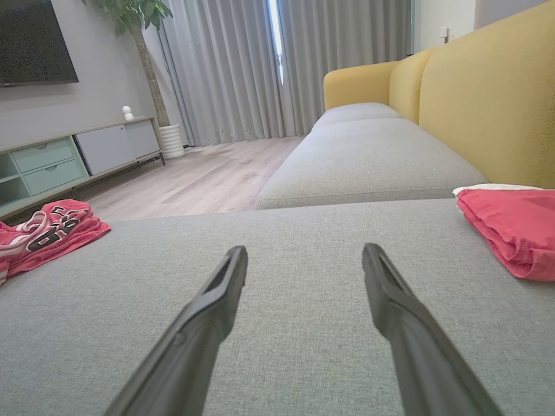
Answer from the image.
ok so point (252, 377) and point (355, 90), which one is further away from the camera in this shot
In this photo, of point (252, 377) and point (355, 90), the more distant one is point (355, 90).
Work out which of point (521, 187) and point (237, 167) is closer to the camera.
For point (521, 187) versus point (237, 167), closer to the camera is point (521, 187).
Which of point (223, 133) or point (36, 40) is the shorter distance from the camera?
Out of point (223, 133) and point (36, 40), closest to the camera is point (36, 40).
